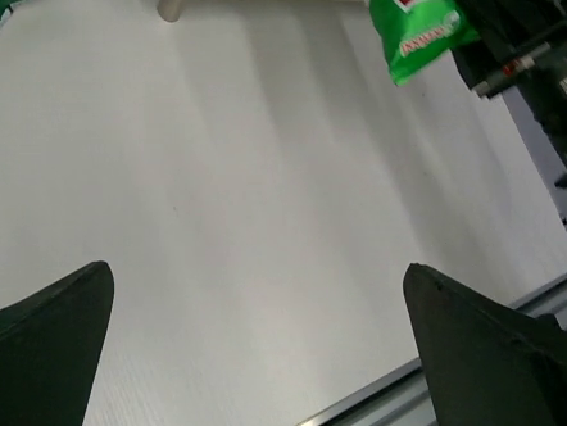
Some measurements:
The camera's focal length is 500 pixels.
> need distance the point at (139, 162) to the point at (234, 42)
Measure in cm. Leave out the unit.
18.8
> Pick the farther one: the point at (139, 162) or the point at (340, 200).
point at (340, 200)
> What depth would a depth sensor at the camera report for the point at (234, 42) (cm)? Leave out the unit.
54.2
